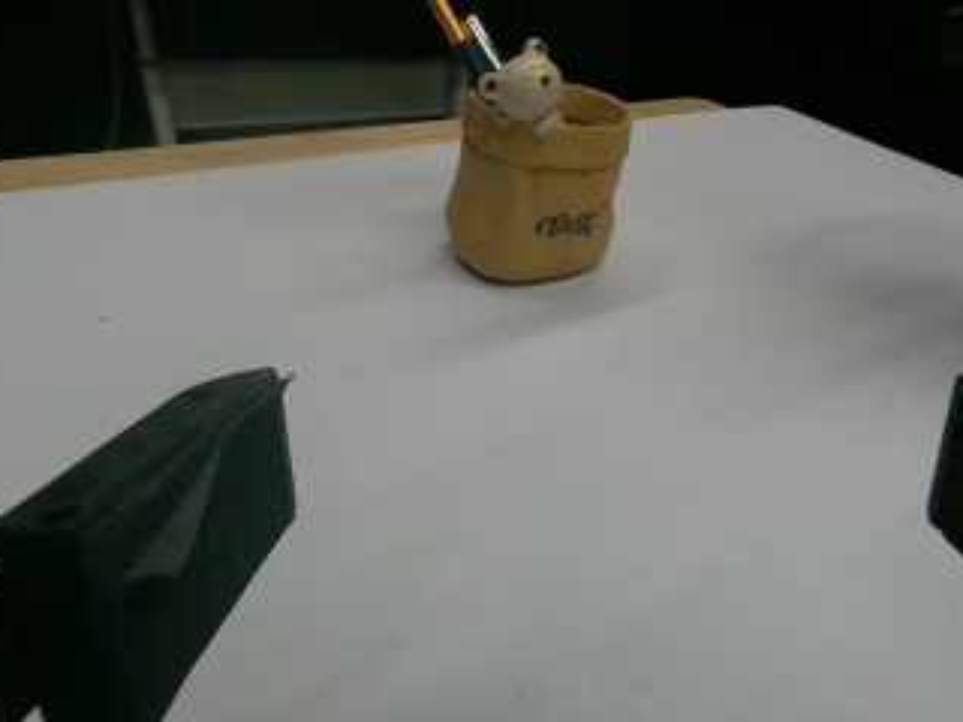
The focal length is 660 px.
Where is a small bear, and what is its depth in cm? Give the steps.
Position in the image: (519, 88)
Endpoints: (506, 64), (555, 129)
Span in the image = sqrt((555 - 506)**2 + (129 - 64)**2) = 81 px
Physical span ~ 3.2 cm
Depth = focal length * physical span / span in the image = 660 * 3.2 / 81 = 26.1 cm
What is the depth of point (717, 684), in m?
0.170
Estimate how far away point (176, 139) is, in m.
1.544
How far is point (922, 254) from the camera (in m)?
0.419
